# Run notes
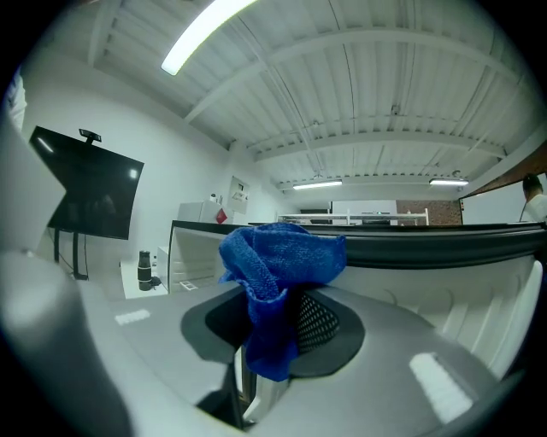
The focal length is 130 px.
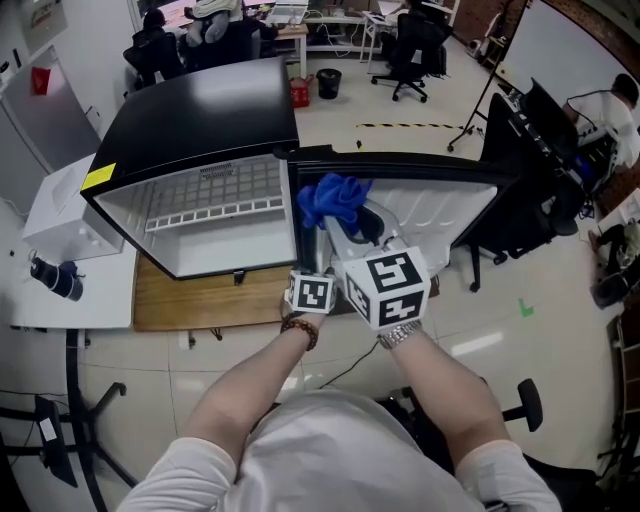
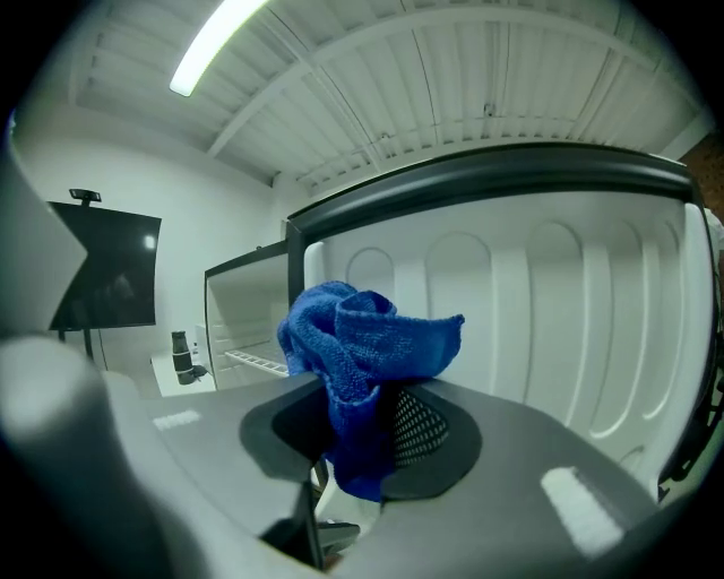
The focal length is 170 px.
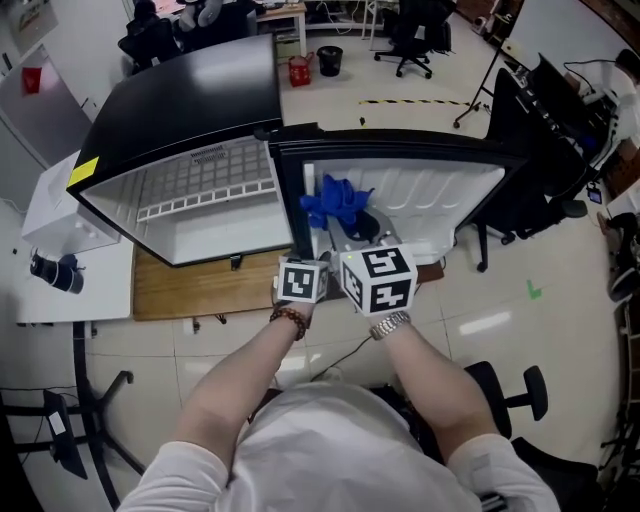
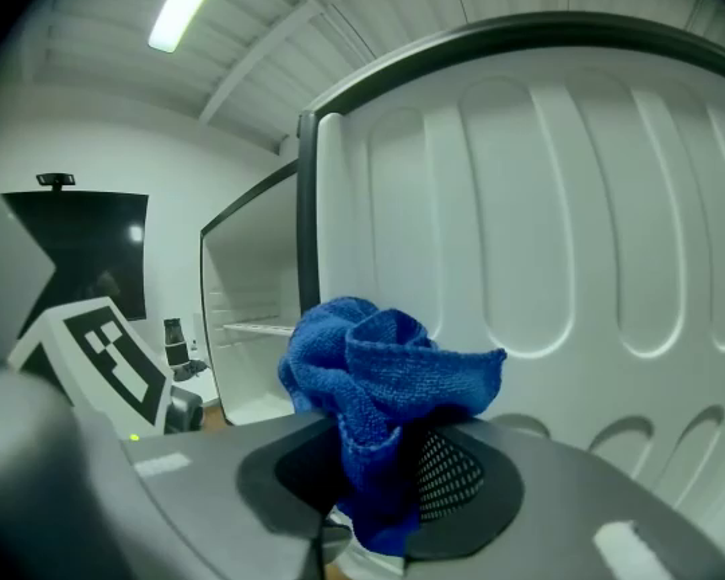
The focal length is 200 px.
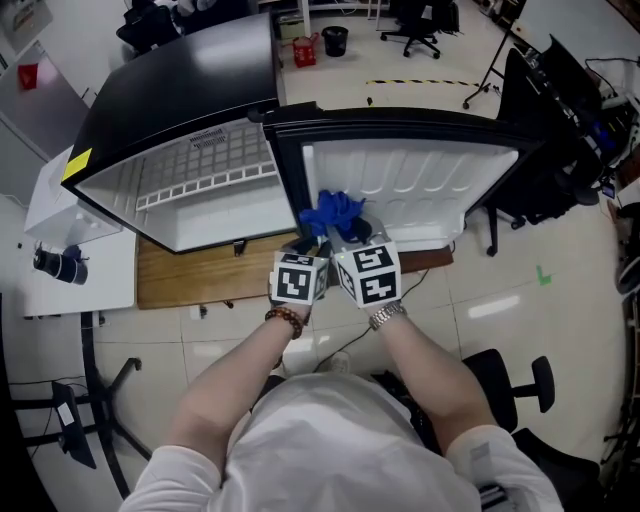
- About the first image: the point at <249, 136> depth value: 2.2 m
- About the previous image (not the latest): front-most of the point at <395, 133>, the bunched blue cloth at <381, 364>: The bunched blue cloth at <381, 364>
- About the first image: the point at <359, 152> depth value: 2.1 m
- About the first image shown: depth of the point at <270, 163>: 3.0 m
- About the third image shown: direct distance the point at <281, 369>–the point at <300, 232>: 0.3 m
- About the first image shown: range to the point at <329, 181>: 2.7 m
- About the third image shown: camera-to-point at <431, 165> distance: 0.1 m
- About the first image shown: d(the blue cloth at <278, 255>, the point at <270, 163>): 3.2 m
